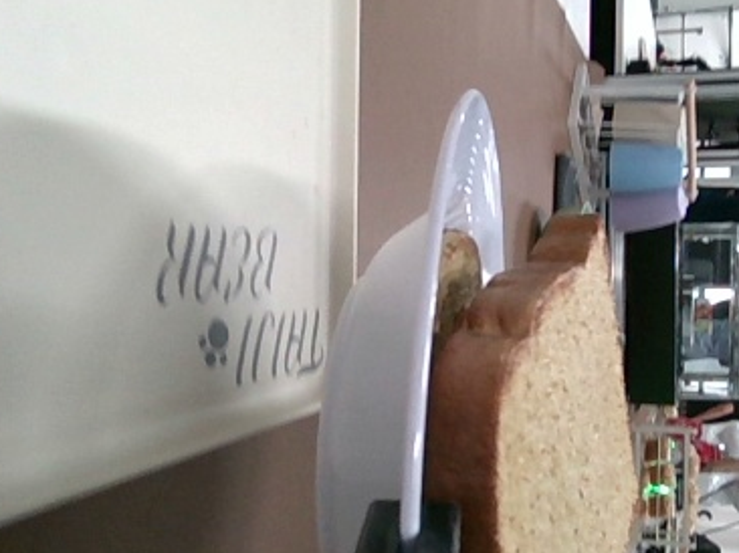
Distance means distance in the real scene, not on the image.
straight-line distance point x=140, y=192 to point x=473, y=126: 12 cm
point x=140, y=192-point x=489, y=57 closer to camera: point x=140, y=192
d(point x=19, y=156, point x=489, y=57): 54 cm
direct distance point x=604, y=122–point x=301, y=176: 90 cm
